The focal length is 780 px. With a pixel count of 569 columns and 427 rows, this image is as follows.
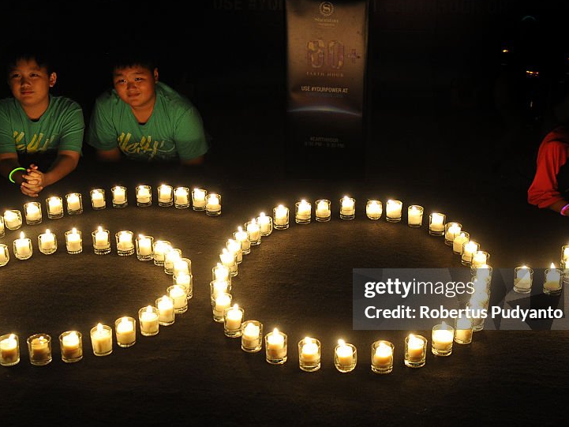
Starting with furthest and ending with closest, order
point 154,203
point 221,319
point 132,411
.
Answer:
point 154,203 > point 221,319 > point 132,411

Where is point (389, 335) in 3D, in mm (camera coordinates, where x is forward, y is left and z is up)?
(4351, -586, -683)

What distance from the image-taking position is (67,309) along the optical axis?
4.59 meters

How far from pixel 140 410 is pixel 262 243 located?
6.40 ft

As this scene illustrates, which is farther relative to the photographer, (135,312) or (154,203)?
(154,203)

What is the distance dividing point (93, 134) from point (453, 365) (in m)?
3.82

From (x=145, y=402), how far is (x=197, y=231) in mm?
2048

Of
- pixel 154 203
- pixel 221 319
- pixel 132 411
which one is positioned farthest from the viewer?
pixel 154 203

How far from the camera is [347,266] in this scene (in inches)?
203

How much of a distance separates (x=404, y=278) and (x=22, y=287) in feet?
7.91

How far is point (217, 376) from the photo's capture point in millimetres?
3959

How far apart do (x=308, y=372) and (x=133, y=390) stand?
0.89 m

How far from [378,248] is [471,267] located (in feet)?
2.26

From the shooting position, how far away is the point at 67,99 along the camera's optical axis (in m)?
6.37

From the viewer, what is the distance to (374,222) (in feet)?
19.2

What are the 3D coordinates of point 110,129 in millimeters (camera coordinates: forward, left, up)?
(6482, 1456, 701)

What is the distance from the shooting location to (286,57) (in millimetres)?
6617

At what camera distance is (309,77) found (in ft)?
21.9

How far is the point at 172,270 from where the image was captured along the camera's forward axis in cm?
496

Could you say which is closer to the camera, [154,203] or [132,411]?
[132,411]

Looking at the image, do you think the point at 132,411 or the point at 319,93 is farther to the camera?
the point at 319,93

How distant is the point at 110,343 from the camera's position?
13.6ft

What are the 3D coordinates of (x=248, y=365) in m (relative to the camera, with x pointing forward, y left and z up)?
(4.05, 0.19, -0.79)
